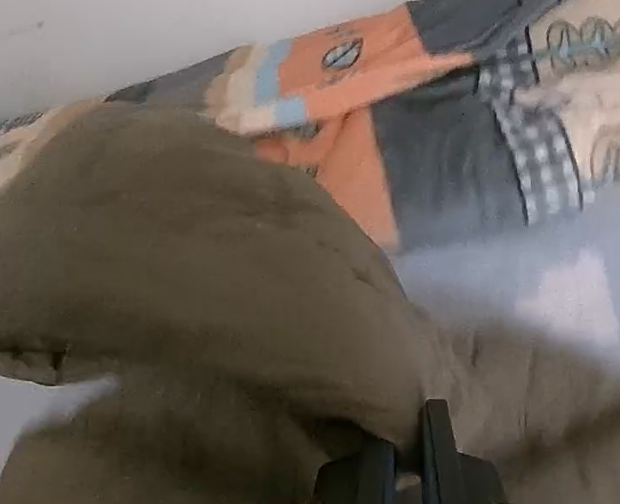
the camera and the spot at pixel (87, 80) less than 30 in apart?

No

Compute the depth of the spot at pixel (309, 64) in camera coordinates. A rough figure will do. Reply in plain English.

About 23 in.

Where along the depth axis is the spot at pixel (346, 198), counting from the camera? A rough figure will do. Reply in plain English.

It's about 19 in away.

Who's closer to the camera, the spot at pixel (311, 124) or the spot at pixel (120, 57)? Reply in plain English.

That's the spot at pixel (311, 124).

What is the depth value of the spot at pixel (403, 238)? A rough figure will do. Reply in plain English.

I'd estimate 19 in.

